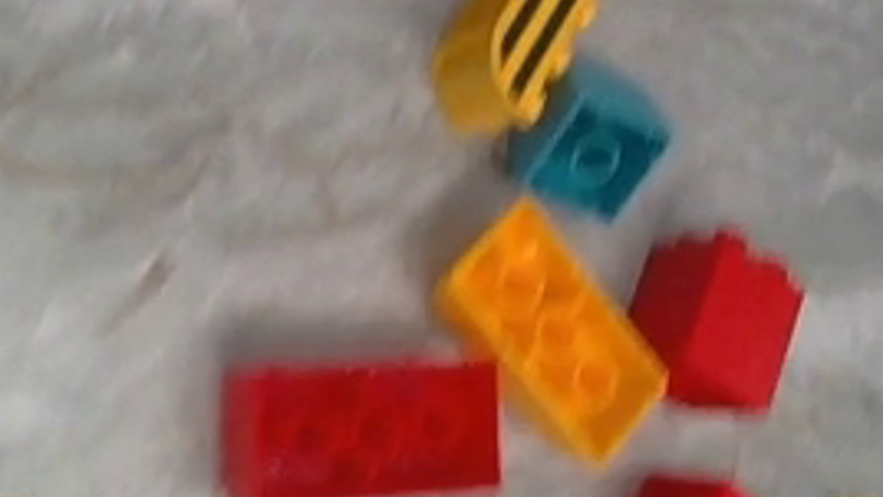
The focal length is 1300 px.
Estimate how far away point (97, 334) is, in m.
0.292
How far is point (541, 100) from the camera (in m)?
0.330
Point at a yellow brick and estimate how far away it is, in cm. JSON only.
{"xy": [518, 297], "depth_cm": 32.8}
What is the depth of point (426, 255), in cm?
33.6
